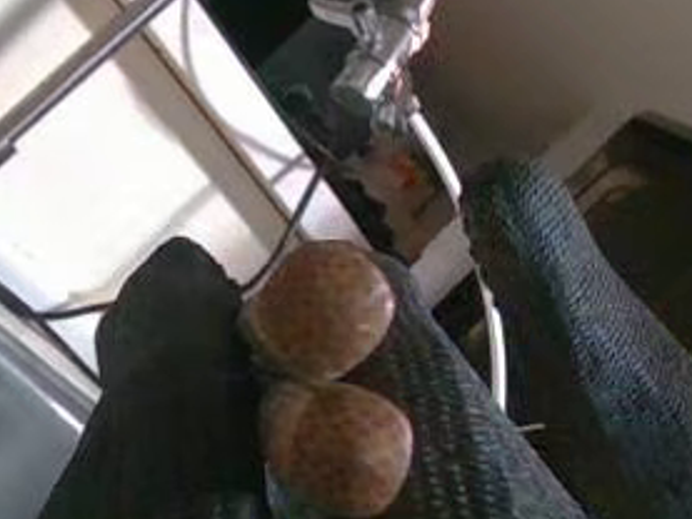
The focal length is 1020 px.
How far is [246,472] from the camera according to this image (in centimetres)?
6.8

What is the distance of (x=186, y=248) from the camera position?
94 millimetres

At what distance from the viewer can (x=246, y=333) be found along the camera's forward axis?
7.8cm

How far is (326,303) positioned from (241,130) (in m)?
0.629

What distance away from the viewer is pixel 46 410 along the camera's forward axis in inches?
23.76

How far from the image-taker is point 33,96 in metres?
0.560

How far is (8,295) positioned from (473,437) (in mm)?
630

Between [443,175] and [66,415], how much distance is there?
0.277 m

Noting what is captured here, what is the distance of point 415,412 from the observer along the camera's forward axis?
0.231 feet

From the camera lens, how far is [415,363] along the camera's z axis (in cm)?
7.5

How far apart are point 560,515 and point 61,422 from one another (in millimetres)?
582

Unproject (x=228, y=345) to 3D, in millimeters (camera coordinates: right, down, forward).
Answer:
(-9, 7, 77)

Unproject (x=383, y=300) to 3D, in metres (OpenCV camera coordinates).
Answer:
(0.002, 0.003, 0.076)

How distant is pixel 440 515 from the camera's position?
6.5 cm

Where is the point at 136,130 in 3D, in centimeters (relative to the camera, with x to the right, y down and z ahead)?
(-14.3, -8.7, 67.4)

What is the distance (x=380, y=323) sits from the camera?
76 mm

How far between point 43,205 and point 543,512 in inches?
24.97

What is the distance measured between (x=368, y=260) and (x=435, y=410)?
0.013m
